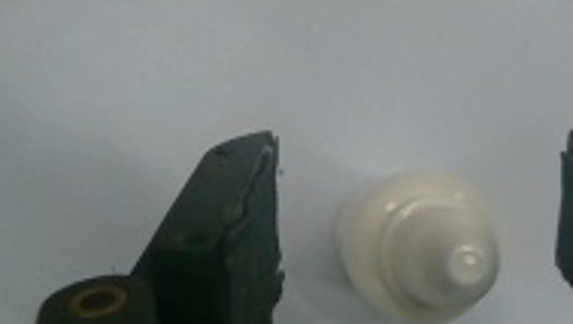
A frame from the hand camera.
For this image, determine the depth of the point at column 374, row 213.
(1) 161 millimeters
(2) 264 millimeters
(3) 99 millimeters
(4) 431 millimeters
(1)
What's the distance from my viewpoint to the point at column 56, row 1?
(1) 347 millimeters
(2) 183 millimeters
(2)
depth of the point at column 43, row 119
(1) 372 millimeters
(2) 181 millimeters
(2)
what depth is the point at column 474, row 162 at
(1) 177 millimeters
(2) 276 millimeters
(3) 670 millimeters
(4) 430 millimeters
(1)
How far into the scene is the point at column 432, row 189, counting from the camera?
(1) 52 millimeters
(2) 28 millimeters
(3) 94 millimeters
(4) 170 millimeters
(4)
closer to camera: the point at column 483, row 49 or the point at column 198, row 246?
(1) the point at column 198, row 246
(2) the point at column 483, row 49
(1)
How far are the point at column 483, row 49 and the point at column 374, row 213 from each other?
(1) 40 millimeters
(2) 58 millimeters
(2)
Find the distance between the point at column 474, row 162 and the point at column 43, row 119.
(1) 65 millimeters
(2) 116 millimeters
(2)
